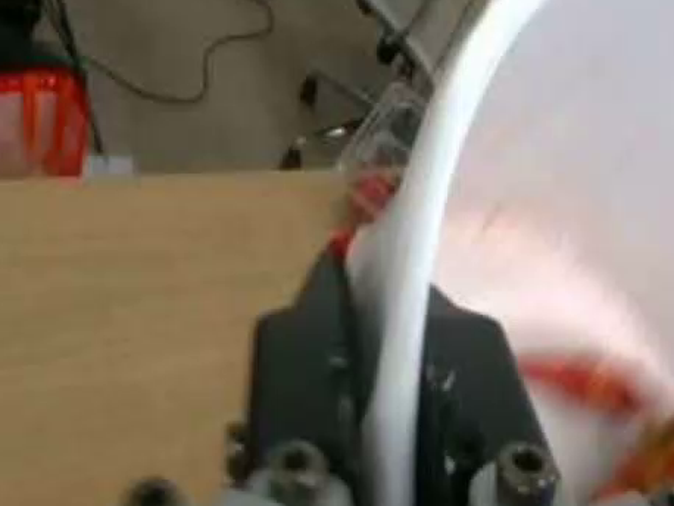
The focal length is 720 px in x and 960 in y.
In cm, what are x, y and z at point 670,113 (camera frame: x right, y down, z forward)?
(9.8, -3.0, 21.3)

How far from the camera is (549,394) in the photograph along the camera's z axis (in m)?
0.215

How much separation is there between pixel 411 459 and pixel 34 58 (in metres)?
1.928

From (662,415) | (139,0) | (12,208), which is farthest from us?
(139,0)

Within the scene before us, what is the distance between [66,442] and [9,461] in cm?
3.6

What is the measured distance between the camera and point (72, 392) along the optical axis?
0.477 meters

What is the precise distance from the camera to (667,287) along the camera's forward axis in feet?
0.771

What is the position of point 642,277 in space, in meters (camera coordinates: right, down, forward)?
(0.100, 0.006, 0.235)

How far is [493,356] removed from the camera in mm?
122

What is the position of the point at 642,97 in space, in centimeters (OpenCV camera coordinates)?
(8.8, -3.3, 21.0)

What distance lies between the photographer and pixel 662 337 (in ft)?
0.779

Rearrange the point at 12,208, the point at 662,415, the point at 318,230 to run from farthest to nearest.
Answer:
1. the point at 318,230
2. the point at 12,208
3. the point at 662,415

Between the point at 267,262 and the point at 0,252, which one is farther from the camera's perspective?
the point at 267,262

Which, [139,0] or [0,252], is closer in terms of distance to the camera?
[0,252]

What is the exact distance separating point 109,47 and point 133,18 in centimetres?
18.6

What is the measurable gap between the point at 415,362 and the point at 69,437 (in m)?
0.394

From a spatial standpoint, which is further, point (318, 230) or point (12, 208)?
point (318, 230)

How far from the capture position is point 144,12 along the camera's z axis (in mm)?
2463

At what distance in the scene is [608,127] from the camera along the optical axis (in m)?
0.214

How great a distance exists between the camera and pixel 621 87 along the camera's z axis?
0.680ft

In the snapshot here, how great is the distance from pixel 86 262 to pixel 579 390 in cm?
43.4

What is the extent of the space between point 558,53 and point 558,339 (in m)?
0.067

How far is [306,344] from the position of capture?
12.0cm
